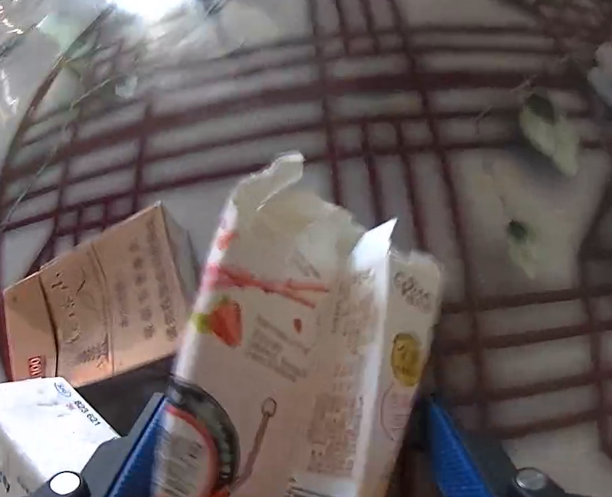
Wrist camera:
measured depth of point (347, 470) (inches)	3.6
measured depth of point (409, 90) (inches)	6.6
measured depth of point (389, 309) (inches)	4.3
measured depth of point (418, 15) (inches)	7.3
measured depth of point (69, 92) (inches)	8.4
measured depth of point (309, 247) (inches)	4.4
